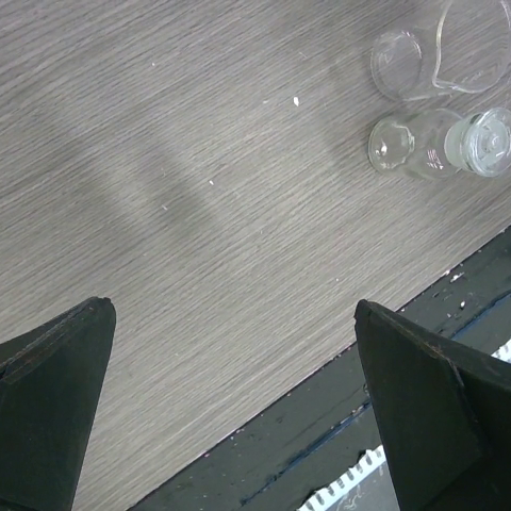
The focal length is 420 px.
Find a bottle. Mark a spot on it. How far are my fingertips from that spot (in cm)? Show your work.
Where the fingertips would meet: at (234, 309), depth ≈ 14.9 cm
Bottle: at (432, 144), depth ≈ 25.8 cm
Forward = object depth - fingertip depth = 25.8 - 14.9 = 10.9 cm
Right of the fingertips ≈ 12.1 cm
Down from the fingertips ≈ -8.9 cm
Straight-line distance = √(forward² + right² + down²) = √(10.9² + 12.1² + (-8.9)²) = 18.6 cm
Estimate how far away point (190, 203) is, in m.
0.273
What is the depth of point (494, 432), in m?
0.071
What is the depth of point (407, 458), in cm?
10.6
